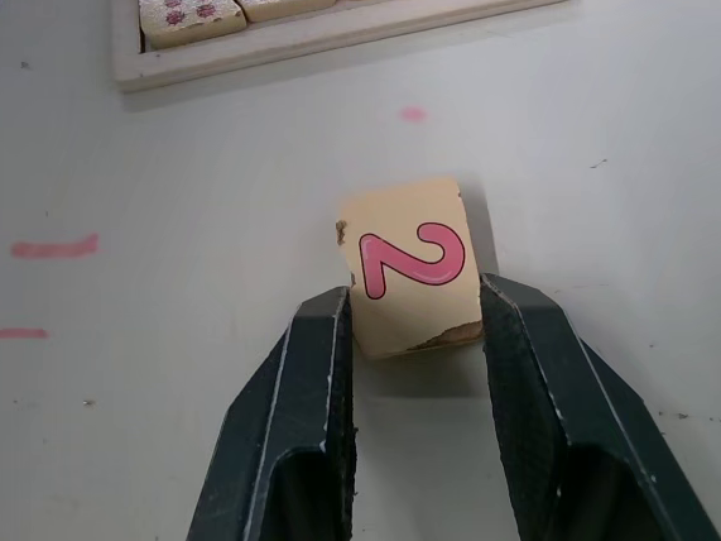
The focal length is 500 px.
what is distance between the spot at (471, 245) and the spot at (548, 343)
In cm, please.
3.4 cm
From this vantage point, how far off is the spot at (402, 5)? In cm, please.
13.4 cm
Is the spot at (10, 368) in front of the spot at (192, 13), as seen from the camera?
yes
